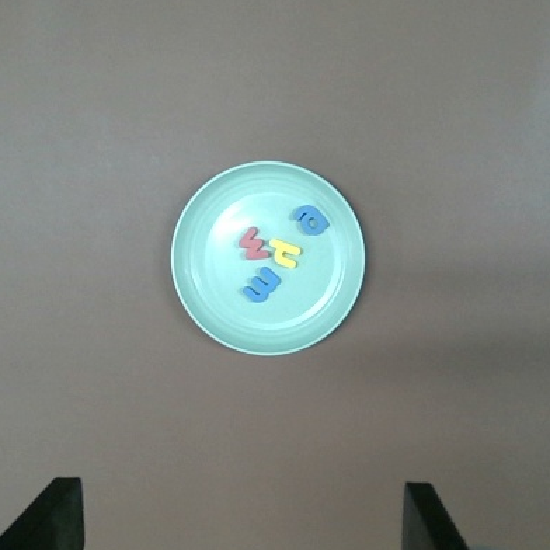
Query: how far do the fingers have to go forward to get to the pale mint-green plate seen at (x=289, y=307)
Measure in cm.
Result: About 42.4 cm along the axis.
Query: Which way should I jog the tool to line it up with the pale mint-green plate, left or right?
Result: Right, as far as I can tell.
Query: What up/down adjustment of the end effector, in its own frame, centers it on the pale mint-green plate, in cm?
Result: Around 2.0 cm up, I think.
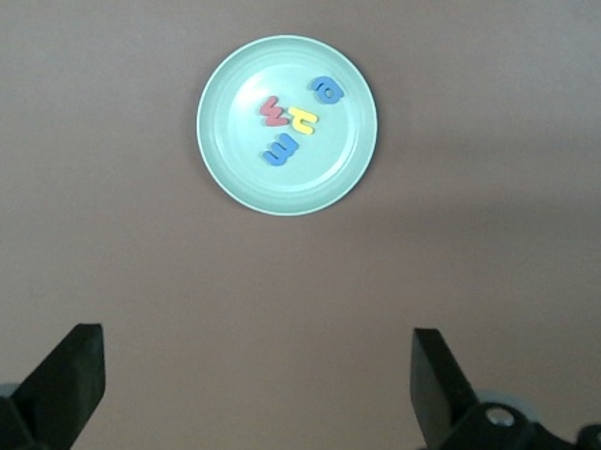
Query: how far do the fingers have to go forward to get to the pale mint-green plate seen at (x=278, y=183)
Measure in cm.
Result: About 44.1 cm along the axis.
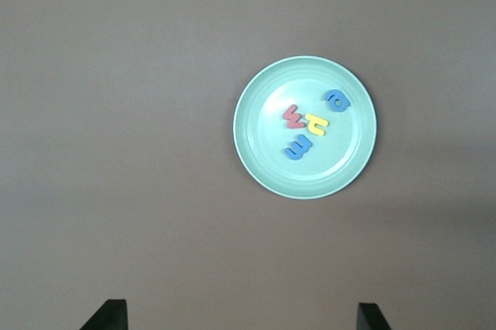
Query: how far do the fingers have to go forward to get to the pale mint-green plate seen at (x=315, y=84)
Measure in cm.
Result: About 40.2 cm along the axis.
